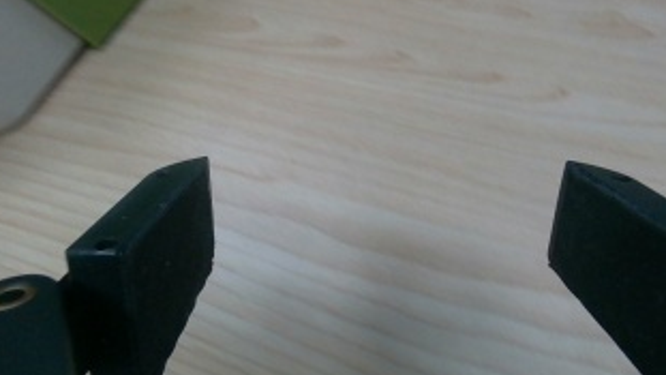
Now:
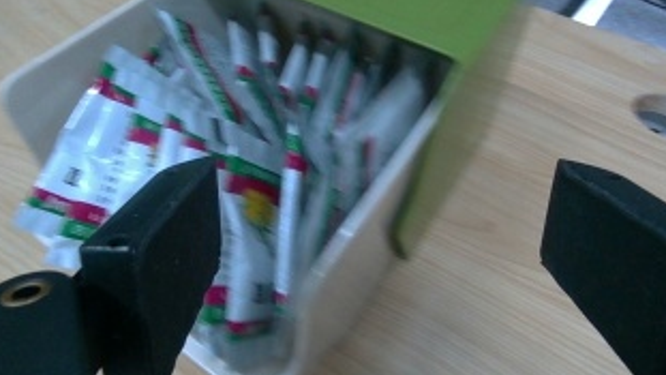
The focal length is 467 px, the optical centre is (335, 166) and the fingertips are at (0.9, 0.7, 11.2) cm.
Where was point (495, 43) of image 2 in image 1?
out of view
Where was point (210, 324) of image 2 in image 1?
out of view
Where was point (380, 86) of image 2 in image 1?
out of view
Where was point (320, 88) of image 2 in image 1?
out of view
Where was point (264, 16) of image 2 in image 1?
out of view
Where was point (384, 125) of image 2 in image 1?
out of view
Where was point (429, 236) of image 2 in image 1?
[127, 28]
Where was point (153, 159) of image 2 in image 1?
out of view
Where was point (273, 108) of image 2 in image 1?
out of view
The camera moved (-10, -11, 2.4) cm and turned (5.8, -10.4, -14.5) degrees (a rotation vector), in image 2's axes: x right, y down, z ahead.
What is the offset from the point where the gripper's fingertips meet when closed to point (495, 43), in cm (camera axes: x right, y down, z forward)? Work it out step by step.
Match in image 1: out of view, so can't triangulate
Depth by eye ≈ 18.3 cm
Right of the camera = (x − centre x) × depth ÷ focal length = (495 − 335) × 18.3 ÷ 467 = 6.3 cm
Down from the camera = (y − centre y) × depth ÷ focal length = (43 − 166) × 18.3 ÷ 467 = -4.8 cm
Offset = (right, down, depth) − fingertips = (6.3, -4.8, 18.3) − (0.9, 0.7, 11.2) = (5.4, -5.5, 7.1) cm
Is that point where the fingertips would close? no
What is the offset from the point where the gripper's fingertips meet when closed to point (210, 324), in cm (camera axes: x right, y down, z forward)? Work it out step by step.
Match in image 1: out of view, so can't triangulate
Depth by eye ≈ 15.8 cm
Right of the camera = (x − centre x) × depth ÷ focal length = (210 − 335) × 15.8 ÷ 467 = -4.2 cm
Down from the camera = (y − centre y) × depth ÷ focal length = (324 − 166) × 15.8 ÷ 467 = 5.3 cm
Offset = (right, down, depth) − fingertips = (-4.2, 5.3, 15.8) − (0.9, 0.7, 11.2) = (-5.1, 4.6, 4.6) cm
Is that point where the fingertips would close? no
